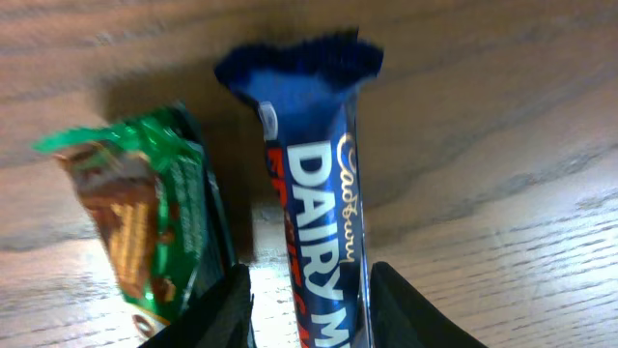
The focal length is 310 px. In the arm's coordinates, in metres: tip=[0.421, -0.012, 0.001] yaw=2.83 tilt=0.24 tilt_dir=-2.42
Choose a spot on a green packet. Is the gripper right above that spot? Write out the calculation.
Green packet: pixel (133, 162)
Going straight down, the gripper lands at: (305, 287)
Error right in the image ≈ -0.039 m
Error up in the image ≈ 0.042 m
Image right, in the arm's axes = (cos(yaw), sin(yaw)) = (cos(2.83), sin(2.83)) = (-0.952, 0.307)
Image up, in the arm's axes = (-sin(yaw), cos(yaw)) = (-0.307, -0.952)
Move = error right × image right + error up × image up = -0.039 × (-0.952, 0.307) + 0.042 × (-0.307, -0.952) = (0.024, -0.052) m
Target = tip + move = (0.421, -0.012) + (0.024, -0.052) = (0.445, -0.064) m
Distance to move = √(0.024² + (-0.052)²) = 0.057 m
Lined up (within 0.02 m)? 0.057 ≥ 0.02, so no
